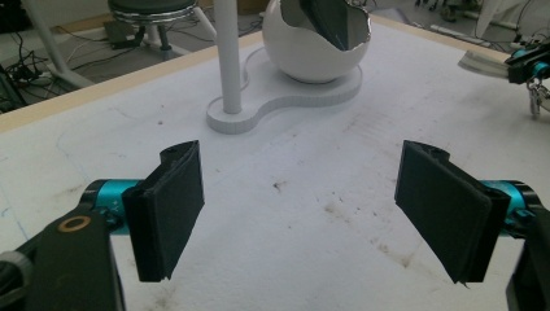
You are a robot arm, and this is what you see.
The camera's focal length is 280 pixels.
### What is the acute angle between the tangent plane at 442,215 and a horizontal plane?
90°.

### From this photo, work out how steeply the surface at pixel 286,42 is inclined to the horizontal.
88°.

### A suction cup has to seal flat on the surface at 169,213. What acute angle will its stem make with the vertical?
82°.

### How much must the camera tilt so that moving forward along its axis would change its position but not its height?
43°.

